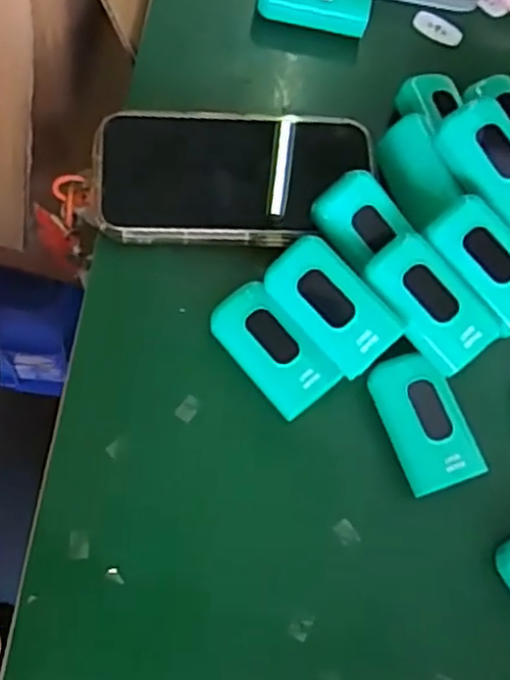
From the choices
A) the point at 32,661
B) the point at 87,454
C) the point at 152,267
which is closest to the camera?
the point at 32,661

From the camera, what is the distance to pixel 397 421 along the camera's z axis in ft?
1.083

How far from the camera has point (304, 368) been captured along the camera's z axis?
32.2cm

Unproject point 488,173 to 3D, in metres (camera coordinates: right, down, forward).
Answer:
(0.115, -0.082, 0.343)

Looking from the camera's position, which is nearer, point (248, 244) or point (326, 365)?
point (326, 365)

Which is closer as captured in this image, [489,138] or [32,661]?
[32,661]

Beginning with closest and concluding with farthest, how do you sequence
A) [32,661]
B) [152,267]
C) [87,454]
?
[32,661] < [87,454] < [152,267]

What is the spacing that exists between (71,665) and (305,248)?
212mm

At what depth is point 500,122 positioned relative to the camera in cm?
34.9

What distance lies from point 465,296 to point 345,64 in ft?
0.662

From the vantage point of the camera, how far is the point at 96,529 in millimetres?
307

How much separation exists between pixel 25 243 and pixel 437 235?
0.892ft

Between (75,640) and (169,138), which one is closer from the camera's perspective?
(75,640)

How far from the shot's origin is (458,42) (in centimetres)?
43.9

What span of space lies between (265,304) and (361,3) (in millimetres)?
208

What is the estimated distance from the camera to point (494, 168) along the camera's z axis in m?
0.343

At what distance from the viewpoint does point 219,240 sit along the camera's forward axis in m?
0.355

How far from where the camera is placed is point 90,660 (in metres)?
0.288

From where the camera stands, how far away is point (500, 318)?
0.328m

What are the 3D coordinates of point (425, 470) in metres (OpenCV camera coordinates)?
(0.080, 0.062, 0.321)

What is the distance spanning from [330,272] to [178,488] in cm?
12.3

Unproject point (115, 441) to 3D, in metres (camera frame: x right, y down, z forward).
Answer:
(-0.067, 0.048, 0.321)

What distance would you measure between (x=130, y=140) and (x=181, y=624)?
24.8cm
